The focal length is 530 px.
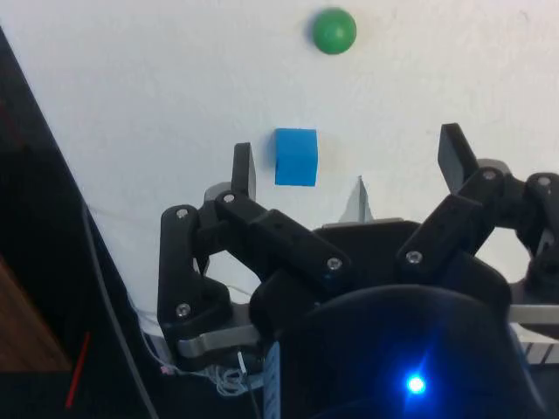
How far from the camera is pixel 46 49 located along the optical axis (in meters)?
0.571

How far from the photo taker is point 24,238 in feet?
4.077

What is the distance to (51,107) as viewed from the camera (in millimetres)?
624

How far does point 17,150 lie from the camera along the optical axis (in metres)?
1.363

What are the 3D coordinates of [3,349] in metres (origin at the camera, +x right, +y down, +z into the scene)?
(-0.550, 0.260, 1.063)

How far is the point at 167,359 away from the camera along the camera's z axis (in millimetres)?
1035

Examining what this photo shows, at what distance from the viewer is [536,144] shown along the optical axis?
0.653 m

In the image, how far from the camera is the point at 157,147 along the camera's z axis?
0.664m

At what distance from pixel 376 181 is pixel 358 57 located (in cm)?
18.1

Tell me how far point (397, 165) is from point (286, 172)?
155 millimetres

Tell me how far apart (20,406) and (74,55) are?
80.6cm

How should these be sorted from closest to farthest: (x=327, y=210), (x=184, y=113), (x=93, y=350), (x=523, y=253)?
(x=184, y=113)
(x=327, y=210)
(x=523, y=253)
(x=93, y=350)

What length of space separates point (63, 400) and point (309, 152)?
80.4cm

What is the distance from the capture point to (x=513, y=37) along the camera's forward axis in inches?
21.83

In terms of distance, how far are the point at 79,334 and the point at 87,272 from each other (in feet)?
0.471

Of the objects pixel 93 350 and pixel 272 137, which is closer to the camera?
pixel 272 137

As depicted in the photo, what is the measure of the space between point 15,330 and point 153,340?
268 mm

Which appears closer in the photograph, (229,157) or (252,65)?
(252,65)

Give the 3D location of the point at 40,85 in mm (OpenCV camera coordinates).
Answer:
(-271, -150, 603)

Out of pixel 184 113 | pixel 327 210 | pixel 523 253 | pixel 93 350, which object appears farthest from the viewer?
pixel 93 350

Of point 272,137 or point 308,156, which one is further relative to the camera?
point 272,137

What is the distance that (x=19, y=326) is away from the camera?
1006mm

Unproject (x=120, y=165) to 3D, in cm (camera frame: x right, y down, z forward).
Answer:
(-20.7, -6.9, 68.5)
